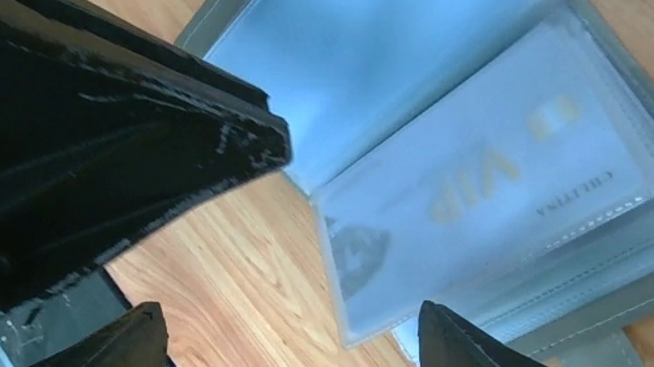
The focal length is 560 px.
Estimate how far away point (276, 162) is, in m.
0.15
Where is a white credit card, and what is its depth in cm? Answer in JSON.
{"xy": [525, 159], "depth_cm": 14.3}
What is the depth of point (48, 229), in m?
0.13
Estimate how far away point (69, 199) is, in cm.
12.6
